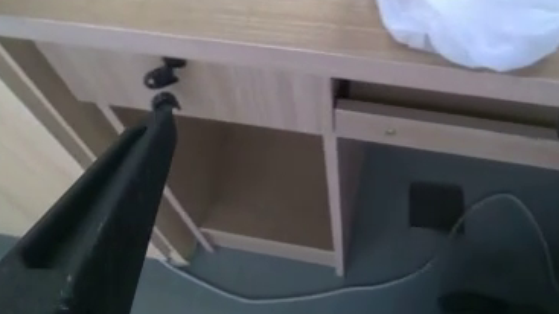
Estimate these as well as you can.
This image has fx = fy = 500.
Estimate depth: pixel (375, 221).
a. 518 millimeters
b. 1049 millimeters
b
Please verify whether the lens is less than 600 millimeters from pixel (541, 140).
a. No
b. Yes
b
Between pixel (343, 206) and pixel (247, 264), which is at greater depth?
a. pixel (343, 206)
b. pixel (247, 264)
b
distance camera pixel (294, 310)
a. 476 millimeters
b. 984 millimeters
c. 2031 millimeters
b
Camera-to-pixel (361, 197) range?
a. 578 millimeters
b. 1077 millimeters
b
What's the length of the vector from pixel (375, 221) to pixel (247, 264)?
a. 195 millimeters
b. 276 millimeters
b
